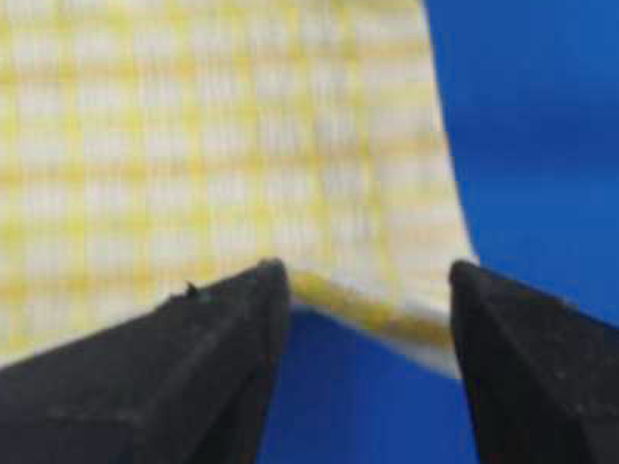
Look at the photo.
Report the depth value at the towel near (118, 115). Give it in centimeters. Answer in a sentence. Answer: The range from the camera to the towel near (118, 115) is 24 cm.
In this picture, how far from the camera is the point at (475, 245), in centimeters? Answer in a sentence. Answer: From the viewpoint of this photo, the point at (475, 245) is 23 cm away.
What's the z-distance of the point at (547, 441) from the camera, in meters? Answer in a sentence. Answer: The point at (547, 441) appears at a camera distance of 0.10 m.
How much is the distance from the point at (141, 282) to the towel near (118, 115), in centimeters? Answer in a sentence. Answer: A straight line from the point at (141, 282) to the towel near (118, 115) would be 4 cm long.
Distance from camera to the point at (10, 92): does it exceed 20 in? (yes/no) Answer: No
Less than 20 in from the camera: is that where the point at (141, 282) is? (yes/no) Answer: Yes
